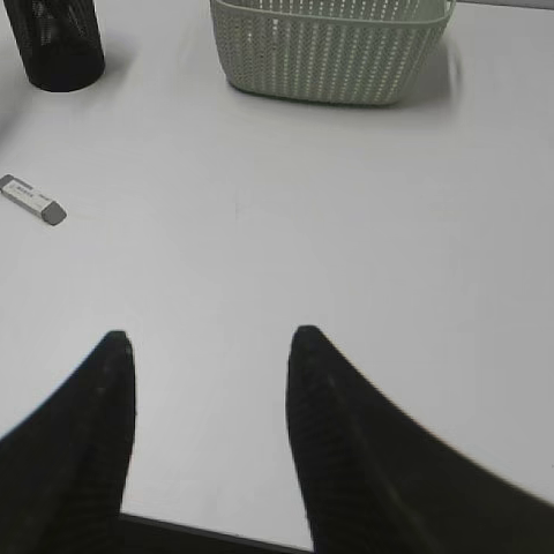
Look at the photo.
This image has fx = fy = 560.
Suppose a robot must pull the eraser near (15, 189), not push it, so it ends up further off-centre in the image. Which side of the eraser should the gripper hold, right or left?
left
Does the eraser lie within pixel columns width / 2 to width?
no
